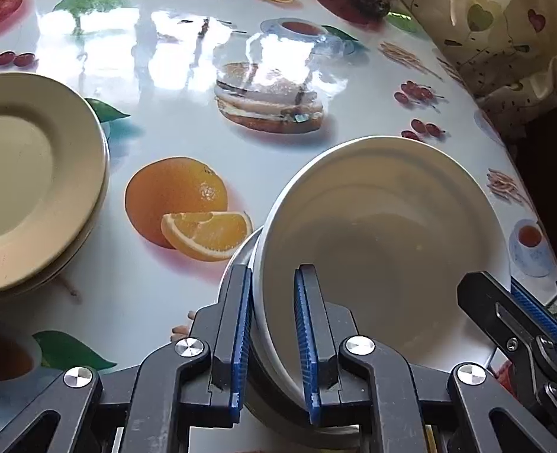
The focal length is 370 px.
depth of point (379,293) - 16.2 centimeters
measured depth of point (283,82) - 30.2 centimeters
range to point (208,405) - 6.9 centimeters
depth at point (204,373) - 7.8 centimeters
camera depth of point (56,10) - 25.5 centimeters
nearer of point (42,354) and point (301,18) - point (42,354)
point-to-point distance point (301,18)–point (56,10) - 27.0 centimeters
